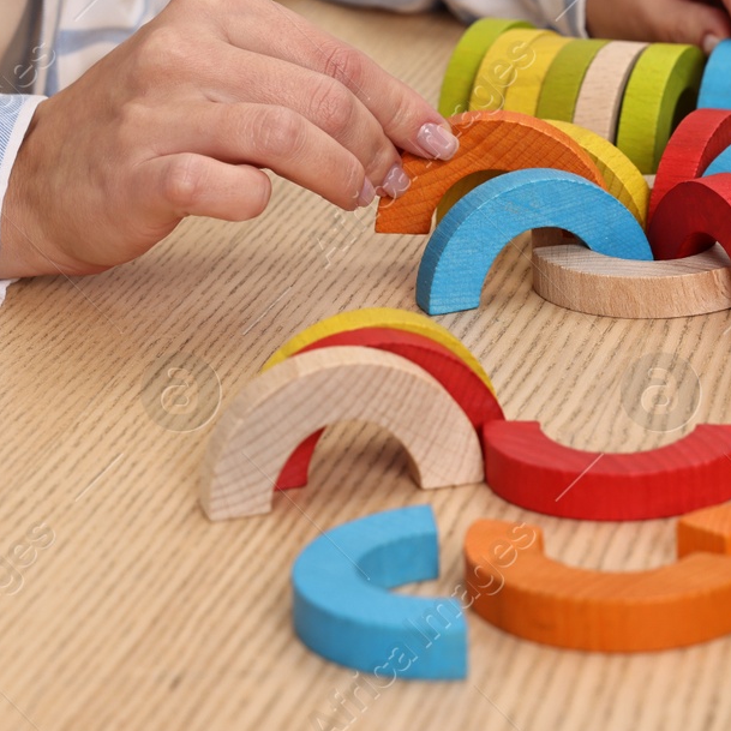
longest dimension the light wood arch piece at (324, 406)
[centimetres]
5.9

Roughly how far is the light wood arch piece at (324, 406) from the colorful wooden arch at (604, 597) in the actual scene in centimetres?
8.5

The colorful wooden arch at (604, 597) — depth in centimetres?
52.9

